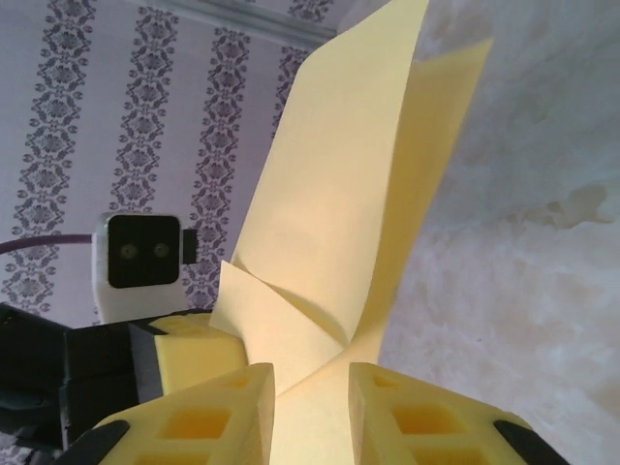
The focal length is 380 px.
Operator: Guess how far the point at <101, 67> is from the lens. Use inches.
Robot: 25.1 in
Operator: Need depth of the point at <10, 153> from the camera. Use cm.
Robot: 59.5 cm
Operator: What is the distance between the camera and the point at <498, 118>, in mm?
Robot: 317 mm
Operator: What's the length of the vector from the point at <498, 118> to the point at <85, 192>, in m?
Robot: 0.616 m
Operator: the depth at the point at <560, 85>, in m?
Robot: 0.265 m
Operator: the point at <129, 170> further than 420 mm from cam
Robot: Yes
